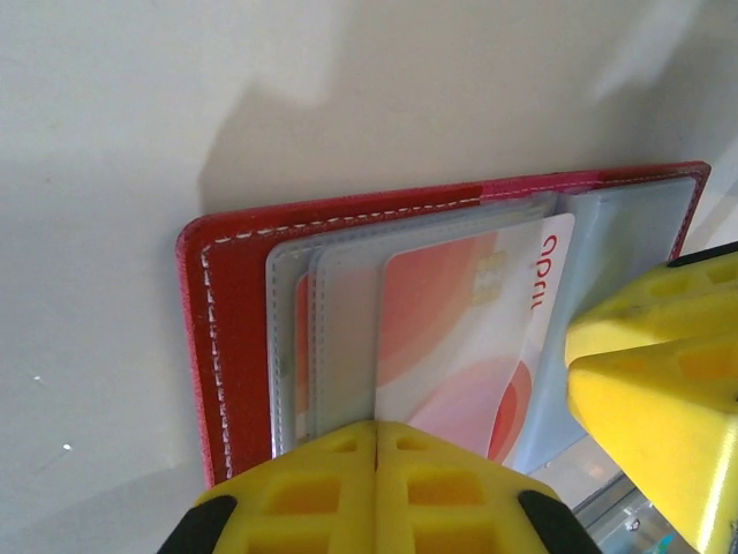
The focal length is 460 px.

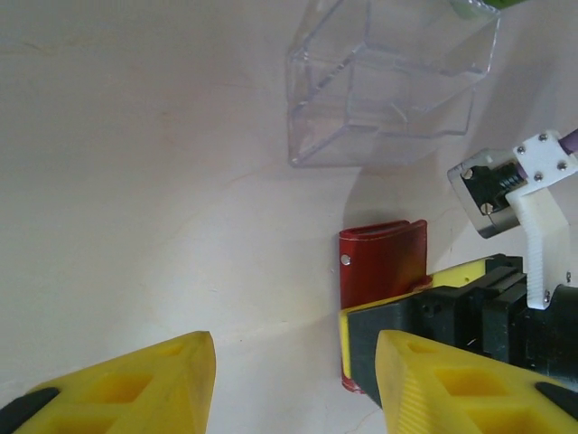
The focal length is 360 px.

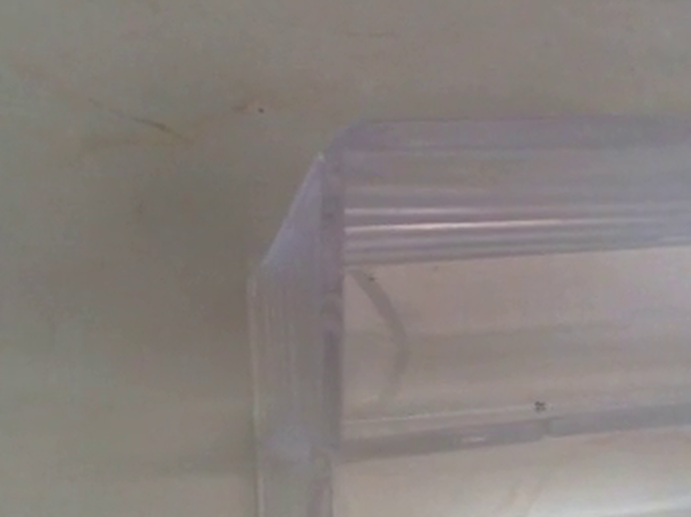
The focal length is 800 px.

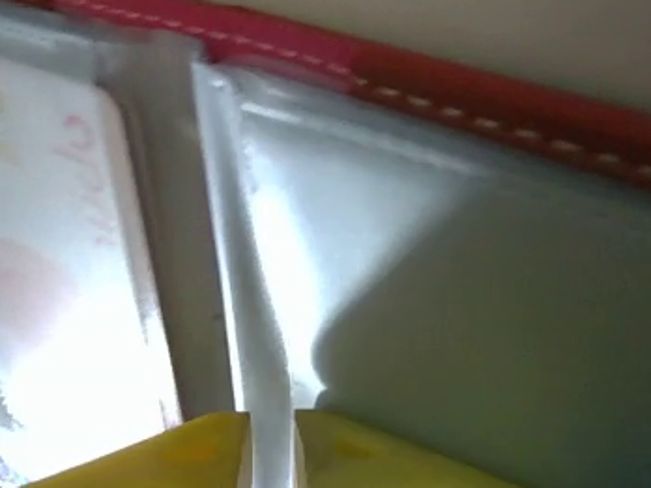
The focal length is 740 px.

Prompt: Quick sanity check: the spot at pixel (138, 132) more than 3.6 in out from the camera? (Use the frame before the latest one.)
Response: Yes

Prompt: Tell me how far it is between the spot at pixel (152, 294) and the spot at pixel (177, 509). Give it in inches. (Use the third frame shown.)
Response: The segment joining the spot at pixel (152, 294) and the spot at pixel (177, 509) has a length of 1.5 in.

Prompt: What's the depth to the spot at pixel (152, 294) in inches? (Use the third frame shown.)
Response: The image puts the spot at pixel (152, 294) at a depth of 5.1 in.

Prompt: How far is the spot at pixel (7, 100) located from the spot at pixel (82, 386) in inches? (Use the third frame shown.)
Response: The straight-line distance between the spot at pixel (7, 100) and the spot at pixel (82, 386) is 1.9 in.

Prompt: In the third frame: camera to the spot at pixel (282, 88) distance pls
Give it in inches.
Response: The distance between the lens and the spot at pixel (282, 88) is 5.1 in.

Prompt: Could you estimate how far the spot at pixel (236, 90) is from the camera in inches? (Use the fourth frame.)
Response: The scene depth at the spot at pixel (236, 90) is 2.8 in.

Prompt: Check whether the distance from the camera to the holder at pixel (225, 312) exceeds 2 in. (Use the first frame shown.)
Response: Yes

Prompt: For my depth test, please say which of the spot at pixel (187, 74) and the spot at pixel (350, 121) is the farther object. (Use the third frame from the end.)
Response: Checking the spot at pixel (187, 74) against the spot at pixel (350, 121), the farther from the camera turns out to be the spot at pixel (350, 121).

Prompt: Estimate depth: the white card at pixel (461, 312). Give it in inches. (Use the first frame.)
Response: From the lens, the white card at pixel (461, 312) is about 3.8 in away.

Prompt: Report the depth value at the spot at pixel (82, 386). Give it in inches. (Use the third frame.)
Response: The spot at pixel (82, 386) lies at roughly 5.1 in from the camera.

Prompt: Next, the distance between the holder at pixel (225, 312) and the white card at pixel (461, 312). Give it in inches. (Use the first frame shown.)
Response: From the holder at pixel (225, 312) to the white card at pixel (461, 312) it is 2.0 in.

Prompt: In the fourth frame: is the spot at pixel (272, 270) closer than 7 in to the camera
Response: Yes

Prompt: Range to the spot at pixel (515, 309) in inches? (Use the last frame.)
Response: The spot at pixel (515, 309) sits 2.6 in from the camera.

